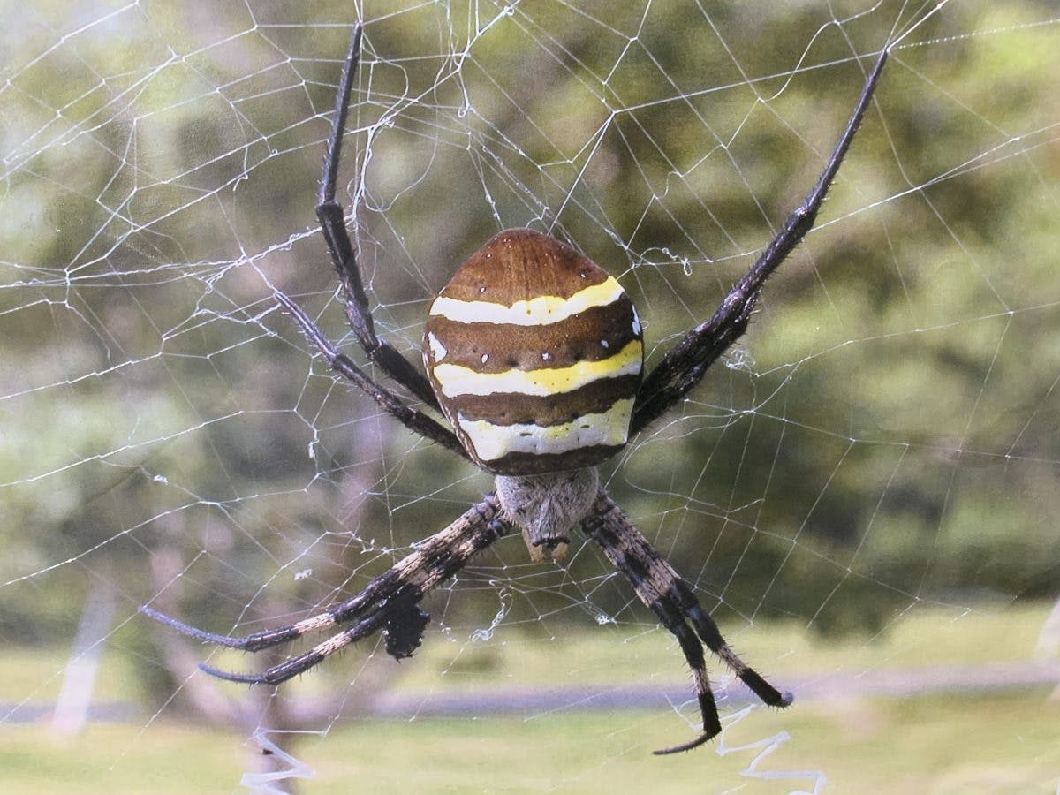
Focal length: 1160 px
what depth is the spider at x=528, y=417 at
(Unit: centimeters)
I'd say 7.4 centimeters.
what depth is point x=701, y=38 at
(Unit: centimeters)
I'd say 10.9 centimeters.
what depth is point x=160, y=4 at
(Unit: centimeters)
I'd say 10.0 centimeters.
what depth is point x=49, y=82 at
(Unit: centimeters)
I'd say 9.9 centimeters.
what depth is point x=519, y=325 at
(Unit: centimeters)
I'd say 7.1 centimeters.
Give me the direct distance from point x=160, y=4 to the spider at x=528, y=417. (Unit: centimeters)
It comes to 5.4 centimeters.
